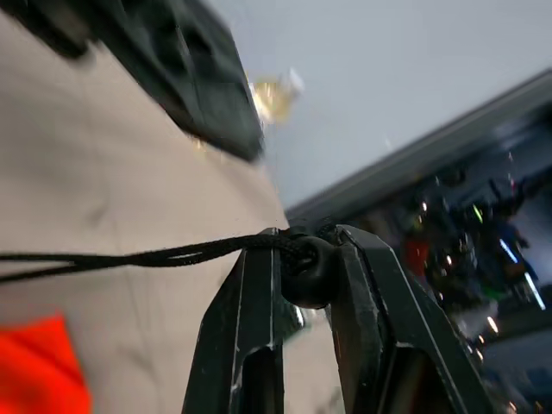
Question: the depth at point (x=302, y=293) (cm)?
Answer: 8.4 cm.

Question: What's the distance to the pouch near (x=39, y=371) from the camera position (cm)?
Answer: About 20.1 cm from the camera.

Question: Estimate how far from the lens point (x=386, y=302) is. (in cm)
Answer: Approximately 6.4 cm.

Question: How much deeper does point (x=400, y=128) sit in the image than point (x=247, y=139) (cm)?
Answer: Depth difference is 63.4 cm.

